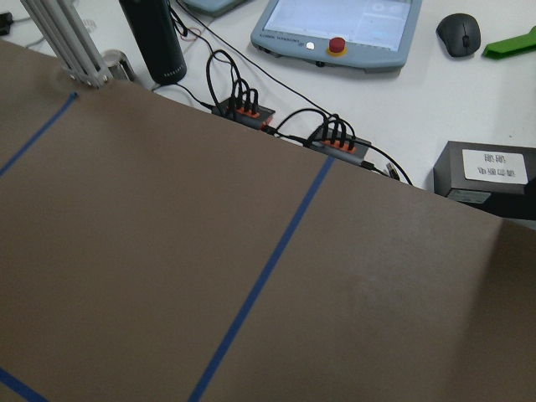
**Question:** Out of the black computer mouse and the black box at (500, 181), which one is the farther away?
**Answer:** The black computer mouse sits farther back.

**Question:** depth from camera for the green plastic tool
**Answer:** Approximately 70.0 cm.

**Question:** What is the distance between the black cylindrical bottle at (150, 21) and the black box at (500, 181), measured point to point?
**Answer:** Straight line: 57.9 cm.

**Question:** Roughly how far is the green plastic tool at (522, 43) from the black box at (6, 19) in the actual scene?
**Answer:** Roughly 103.4 cm in a straight line.

